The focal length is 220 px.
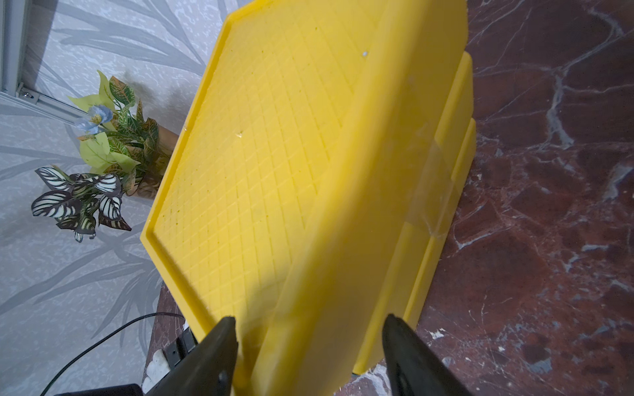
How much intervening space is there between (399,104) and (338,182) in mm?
35

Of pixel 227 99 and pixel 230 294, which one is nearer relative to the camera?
pixel 230 294

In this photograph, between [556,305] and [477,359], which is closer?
[556,305]

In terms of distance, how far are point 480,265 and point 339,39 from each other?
24.4cm

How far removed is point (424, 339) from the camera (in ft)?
0.790

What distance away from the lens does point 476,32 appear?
28.8cm

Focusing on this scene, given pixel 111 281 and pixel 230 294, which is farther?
pixel 111 281

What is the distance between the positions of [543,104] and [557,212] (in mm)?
106

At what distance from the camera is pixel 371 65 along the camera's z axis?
8.1 cm

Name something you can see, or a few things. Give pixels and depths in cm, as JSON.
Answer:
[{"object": "yellow plastic cabinet", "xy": [261, 165], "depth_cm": 12.2}]

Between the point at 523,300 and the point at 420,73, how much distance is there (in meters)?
0.235

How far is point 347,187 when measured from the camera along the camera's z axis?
0.079m

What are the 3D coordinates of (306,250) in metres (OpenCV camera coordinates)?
(-0.001, 0.018, 0.083)

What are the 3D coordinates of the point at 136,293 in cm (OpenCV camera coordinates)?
(-50.7, 25.7, 65.0)

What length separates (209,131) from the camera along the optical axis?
17.7 cm

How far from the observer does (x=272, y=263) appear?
0.099m

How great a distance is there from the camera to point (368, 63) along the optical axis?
8.3 cm

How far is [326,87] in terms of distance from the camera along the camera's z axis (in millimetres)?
103
